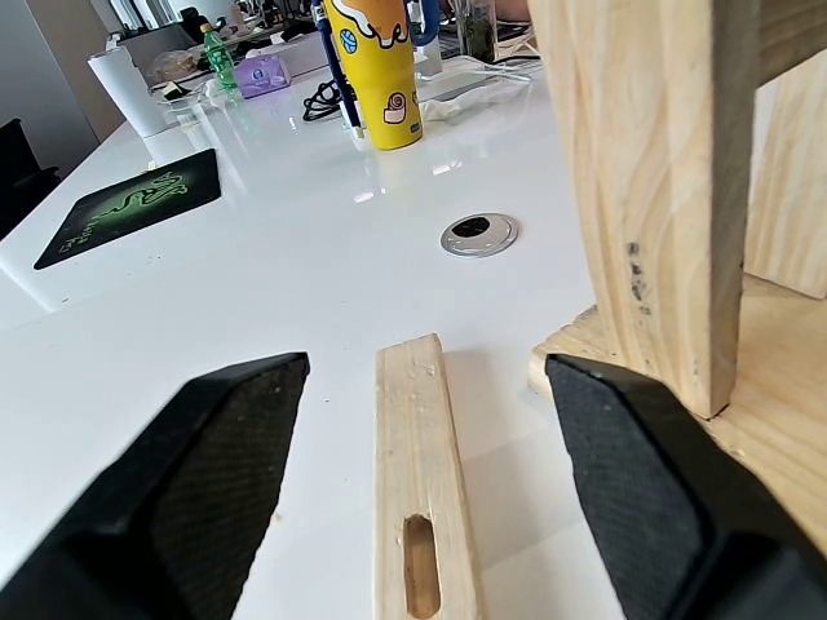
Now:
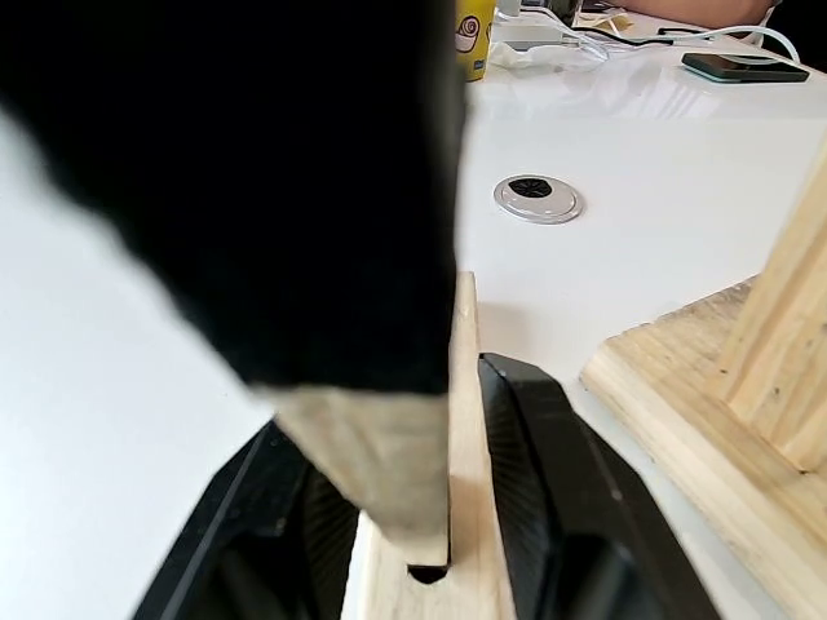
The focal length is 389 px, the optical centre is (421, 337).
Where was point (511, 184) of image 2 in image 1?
[454, 229]
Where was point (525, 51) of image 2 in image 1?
[453, 99]
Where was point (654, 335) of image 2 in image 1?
[572, 334]
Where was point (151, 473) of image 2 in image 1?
hidden
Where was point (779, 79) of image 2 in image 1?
hidden
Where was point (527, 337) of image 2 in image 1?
[482, 361]
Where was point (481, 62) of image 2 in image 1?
[416, 125]
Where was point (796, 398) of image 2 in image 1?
[661, 364]
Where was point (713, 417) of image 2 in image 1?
hidden
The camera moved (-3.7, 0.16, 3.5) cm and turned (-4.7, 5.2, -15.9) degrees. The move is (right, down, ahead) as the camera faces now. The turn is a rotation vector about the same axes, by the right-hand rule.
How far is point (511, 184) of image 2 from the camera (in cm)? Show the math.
Match in image 1: (454, 229)
Lens distortion: small
Without the rotation = (454, 229) rotated by (4.7, -5.2, 15.9) degrees = (453, 204)
Disparity in x = 453 - 511 = -58 px
Pixels from centre = 453 - 421 = 32 px
Depth = (focal length * move right - pixels from centre * move ahead) / disparity = (389 * (-3.7) - 32 * 3.5) / (-58) = (-1439.3 - 112) / (-58) = -1551.3 / (-58) = 26.7 cm
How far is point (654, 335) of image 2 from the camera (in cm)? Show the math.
Match in image 1: (572, 334)
Lens distortion: small
Without the rotation = (572, 334) rotated by (4.7, -5.2, 15.9) degrees = (533, 339)
Disparity in x = 533 - 654 = -121 px
Pixels from centre = 533 - 421 = 112 px
Depth = (focal length * move right - pixels from centre * move ahead) / disparity = (389 * (-3.7) - 112 * 3.5) / (-121) = (-1439.3 - 392) / (-121) = -1831.3 / (-121) = 15.1 cm
